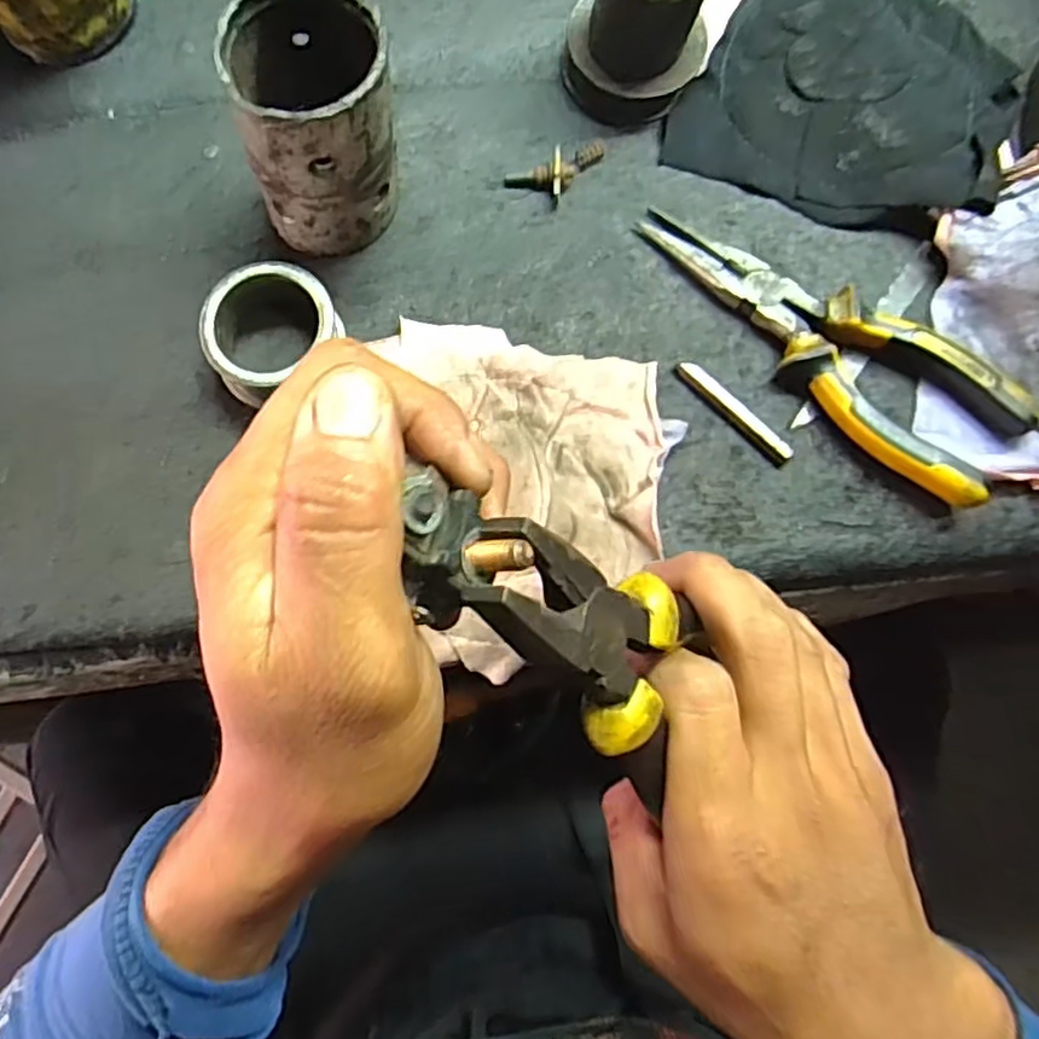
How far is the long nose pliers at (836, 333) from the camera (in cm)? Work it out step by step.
Opposite edges: (667, 215), (996, 433)
Real span across the view: about 18.5 cm
Span in the image = sqrt((996 - 667)^2 + (433 - 215)^2) = 395 px
Focal length: about 760 px
Distance from the camera = focal length * real span / span in the image = 760 * 18.5 / 395 = 35.6 cm
